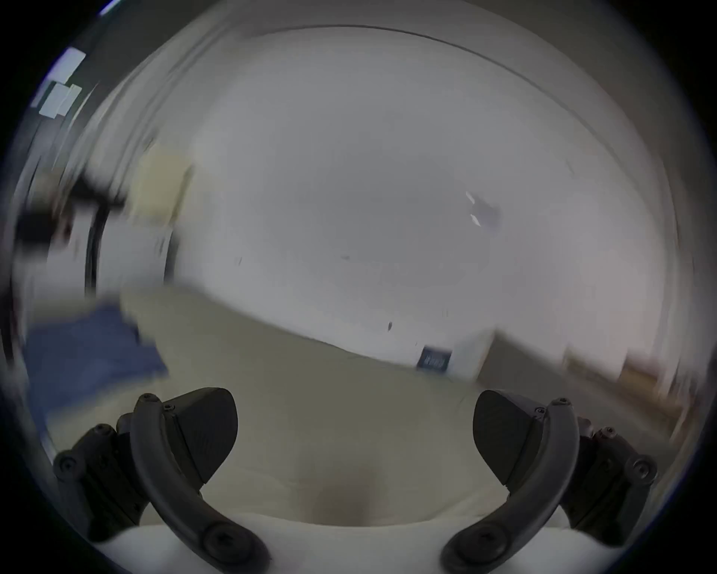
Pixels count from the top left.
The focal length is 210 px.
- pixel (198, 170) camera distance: 119 centimeters
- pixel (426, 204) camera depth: 106 centimeters
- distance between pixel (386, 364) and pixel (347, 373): 26 centimeters
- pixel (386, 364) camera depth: 103 centimeters
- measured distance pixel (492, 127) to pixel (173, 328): 217 centimeters
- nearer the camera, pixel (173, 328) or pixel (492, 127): Pixel (173, 328)
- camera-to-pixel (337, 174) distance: 109 centimeters
